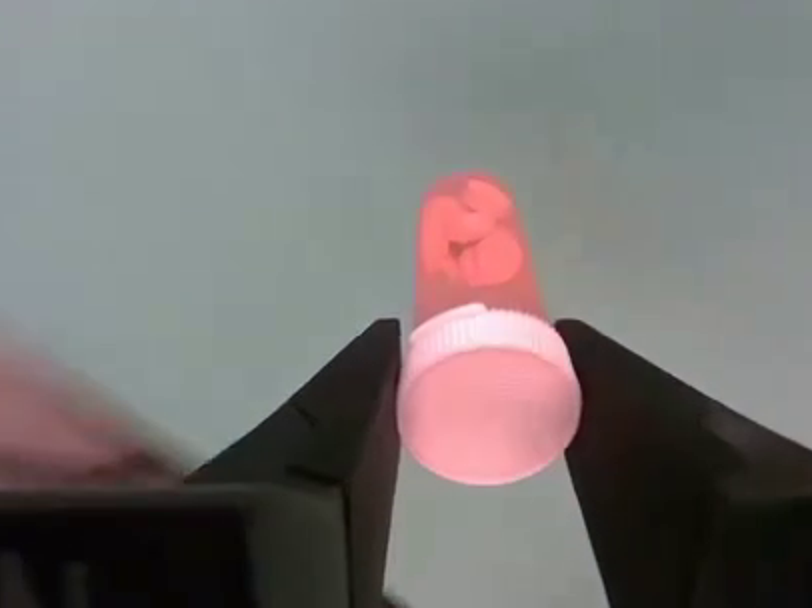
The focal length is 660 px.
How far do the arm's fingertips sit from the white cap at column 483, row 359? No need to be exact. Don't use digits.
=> three centimetres
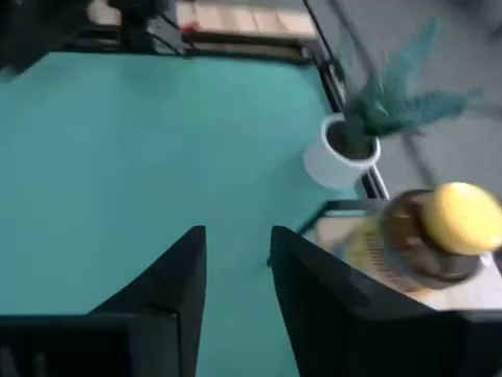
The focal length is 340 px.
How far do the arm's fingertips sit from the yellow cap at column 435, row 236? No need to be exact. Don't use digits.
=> fifteen centimetres
